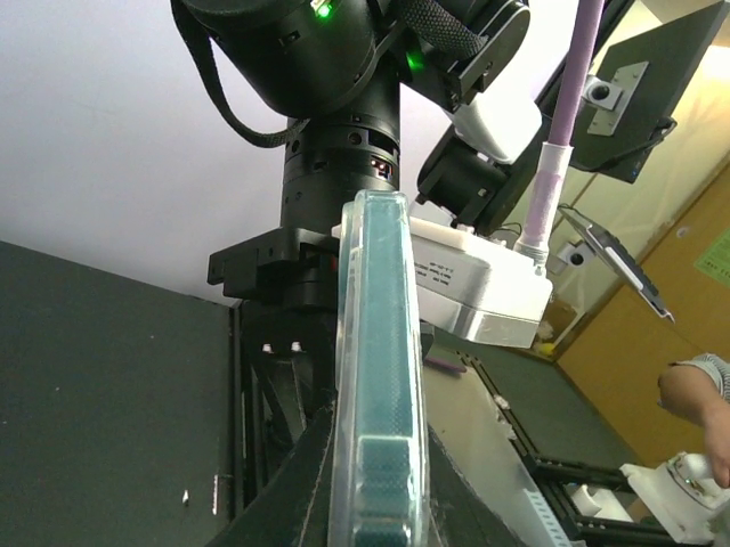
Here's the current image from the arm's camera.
Estimate the distance from the camera to the spot at (660, 519). [m] Answer: 0.797
What distance separates the spot at (485, 479) from the camera? [m] Answer: 0.701
How far would I have to move to get from the spot at (485, 479) to the spot at (73, 506) in a straight line? [m] Answer: 0.558
